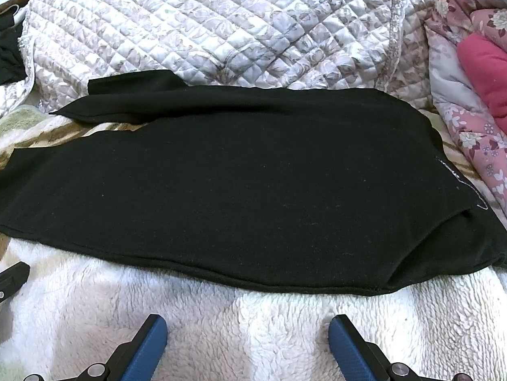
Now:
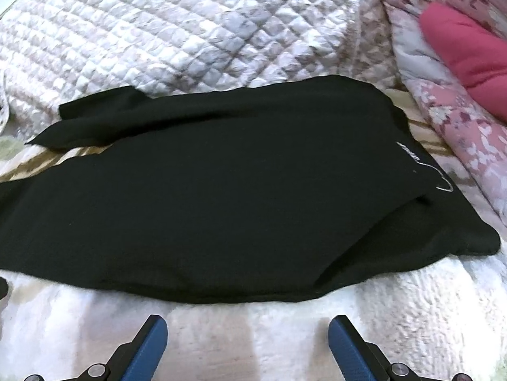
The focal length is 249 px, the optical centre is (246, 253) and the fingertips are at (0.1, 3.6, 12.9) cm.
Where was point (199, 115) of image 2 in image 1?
[240, 106]
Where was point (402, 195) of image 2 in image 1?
[452, 206]
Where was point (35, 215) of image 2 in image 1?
[57, 184]
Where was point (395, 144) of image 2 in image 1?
[436, 160]
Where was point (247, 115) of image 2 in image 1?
[286, 113]
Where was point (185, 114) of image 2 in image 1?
[227, 103]
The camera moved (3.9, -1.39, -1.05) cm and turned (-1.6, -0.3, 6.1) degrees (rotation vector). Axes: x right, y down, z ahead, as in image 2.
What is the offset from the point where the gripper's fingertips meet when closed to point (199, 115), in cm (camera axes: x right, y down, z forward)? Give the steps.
Same point in image 1: (240, 106)
Lens distortion: too large to triangulate
Depth ~ 23.6 cm
Right of the camera ~ -5.0 cm
Down from the camera ~ -14.9 cm
From the fingertips = (right, down, depth) - fingertips = (-5.0, -14.9, 23.6) - (0.1, 3.6, 12.9) = (-5.1, -18.5, 10.7) cm
Between the fingers? no
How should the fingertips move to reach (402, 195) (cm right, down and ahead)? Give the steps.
Same point in image 1: (452, 206)
Lens distortion: too large to triangulate
Depth ~ 13.9 cm
Right of the camera ~ 10.4 cm
Down from the camera ~ -3.9 cm
From the fingertips = (right, down, depth) - fingertips = (10.4, -3.9, 13.9) - (0.1, 3.6, 12.9) = (10.3, -7.5, 1.0) cm
Between the fingers? no
